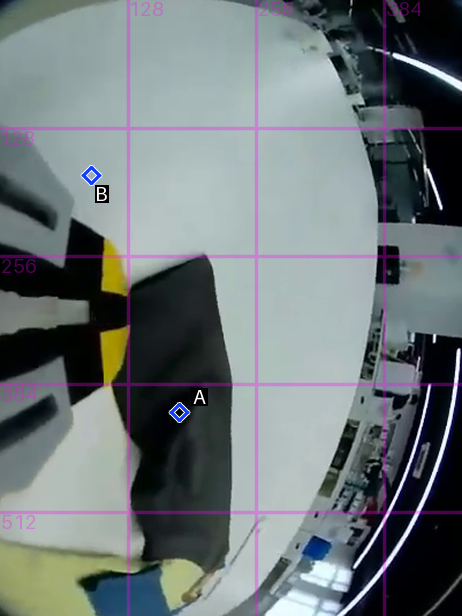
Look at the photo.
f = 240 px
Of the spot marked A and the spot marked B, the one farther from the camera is the spot marked A.
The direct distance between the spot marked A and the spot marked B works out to 16.0 centimetres.
